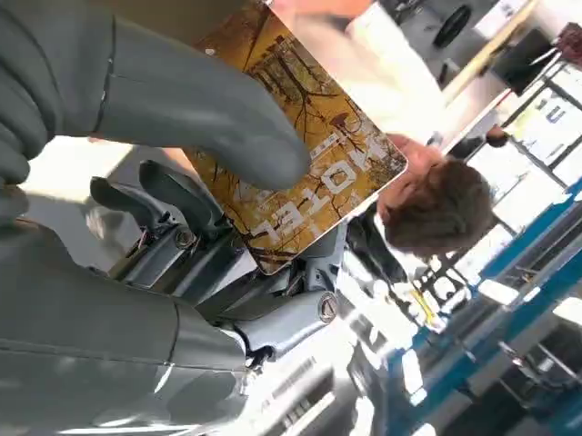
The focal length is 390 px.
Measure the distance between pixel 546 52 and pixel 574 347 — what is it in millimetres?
2189

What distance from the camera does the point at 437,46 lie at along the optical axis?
2.709 metres

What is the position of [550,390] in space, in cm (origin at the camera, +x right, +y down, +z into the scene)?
(132.0, 87.7, 194.0)

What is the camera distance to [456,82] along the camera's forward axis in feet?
8.772

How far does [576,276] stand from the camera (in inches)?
145.50

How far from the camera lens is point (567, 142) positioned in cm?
460.5

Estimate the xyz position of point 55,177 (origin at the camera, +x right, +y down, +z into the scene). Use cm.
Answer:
(-36.1, -6.2, 61.1)

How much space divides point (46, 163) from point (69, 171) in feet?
0.153

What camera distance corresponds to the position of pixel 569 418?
1799mm

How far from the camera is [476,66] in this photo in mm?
2695

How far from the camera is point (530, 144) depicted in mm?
4710

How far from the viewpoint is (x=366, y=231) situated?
80.81 inches

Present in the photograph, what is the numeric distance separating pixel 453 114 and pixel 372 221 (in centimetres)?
138.8

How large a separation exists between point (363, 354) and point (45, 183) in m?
4.981

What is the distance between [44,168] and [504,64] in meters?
3.034

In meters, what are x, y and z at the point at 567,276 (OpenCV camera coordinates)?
(2.678, 0.568, 3.698)

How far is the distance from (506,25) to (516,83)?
0.413 metres

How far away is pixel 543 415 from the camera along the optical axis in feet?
6.194
